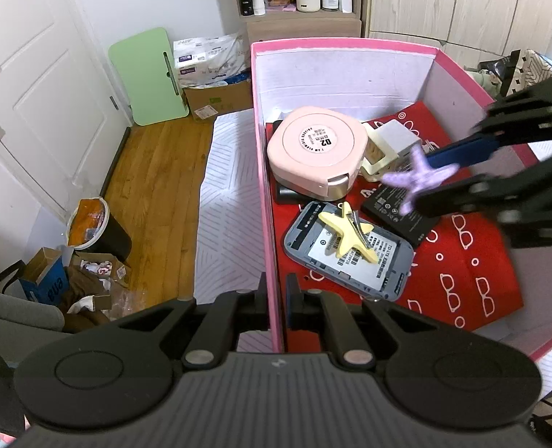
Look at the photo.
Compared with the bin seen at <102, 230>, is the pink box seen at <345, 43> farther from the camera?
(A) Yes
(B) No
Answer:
B
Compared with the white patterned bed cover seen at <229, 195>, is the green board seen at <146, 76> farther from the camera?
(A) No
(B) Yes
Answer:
B
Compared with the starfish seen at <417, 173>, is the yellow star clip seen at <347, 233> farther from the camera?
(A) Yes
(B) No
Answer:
A
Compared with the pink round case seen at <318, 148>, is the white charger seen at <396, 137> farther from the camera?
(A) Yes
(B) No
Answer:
A
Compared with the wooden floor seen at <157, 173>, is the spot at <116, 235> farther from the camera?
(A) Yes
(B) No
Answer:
B
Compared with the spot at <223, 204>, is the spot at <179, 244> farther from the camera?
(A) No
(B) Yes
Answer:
B
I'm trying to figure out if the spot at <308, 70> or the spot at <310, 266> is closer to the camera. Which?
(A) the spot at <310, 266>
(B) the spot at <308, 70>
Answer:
A
